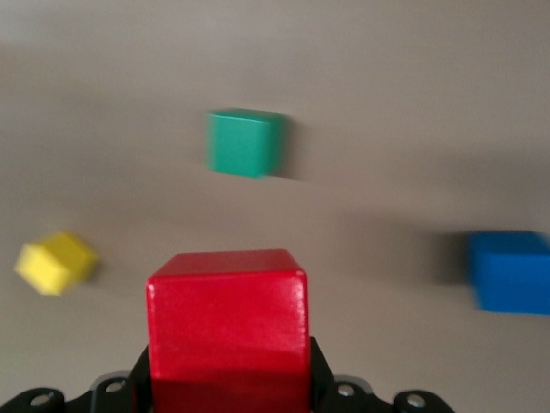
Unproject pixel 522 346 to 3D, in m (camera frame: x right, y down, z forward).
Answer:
(0.219, 0.124, 0.335)

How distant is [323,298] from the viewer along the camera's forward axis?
14.91 inches

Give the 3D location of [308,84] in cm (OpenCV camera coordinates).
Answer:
(2.8, -10.4, 32.5)

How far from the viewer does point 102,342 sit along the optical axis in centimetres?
49.5

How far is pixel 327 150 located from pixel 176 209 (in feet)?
0.567

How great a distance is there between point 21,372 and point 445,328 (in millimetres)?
624

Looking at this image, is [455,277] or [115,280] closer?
[455,277]

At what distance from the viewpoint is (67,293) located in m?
0.489

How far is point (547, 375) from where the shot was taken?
336 mm

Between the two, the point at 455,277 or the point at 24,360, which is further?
the point at 24,360

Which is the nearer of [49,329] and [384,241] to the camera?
[384,241]

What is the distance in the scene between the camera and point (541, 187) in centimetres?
29.5

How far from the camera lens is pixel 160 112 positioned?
1.228 feet

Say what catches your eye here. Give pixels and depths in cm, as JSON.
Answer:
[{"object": "red block", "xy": [229, 333], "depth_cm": 11.5}, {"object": "blue cube", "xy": [518, 271], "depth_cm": 26.9}]

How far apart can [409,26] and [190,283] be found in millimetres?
270

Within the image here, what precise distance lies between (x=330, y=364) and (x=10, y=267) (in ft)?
1.483

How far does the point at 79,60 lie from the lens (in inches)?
15.18

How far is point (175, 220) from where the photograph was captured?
40.5cm
